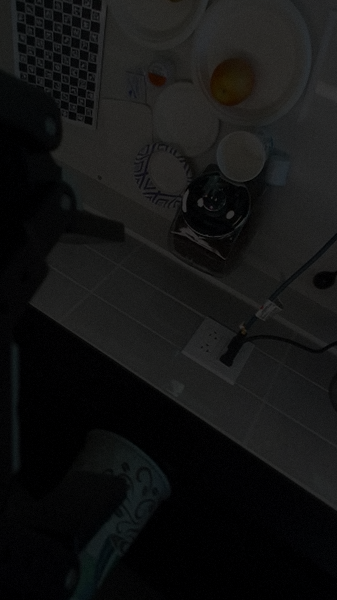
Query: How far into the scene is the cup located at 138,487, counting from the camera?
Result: 33.5 cm
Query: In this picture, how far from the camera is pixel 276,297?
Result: 77.8 cm
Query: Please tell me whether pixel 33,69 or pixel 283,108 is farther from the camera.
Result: pixel 33,69
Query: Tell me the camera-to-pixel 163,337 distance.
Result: 84.0 cm
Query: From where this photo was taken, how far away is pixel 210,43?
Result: 75.5 cm
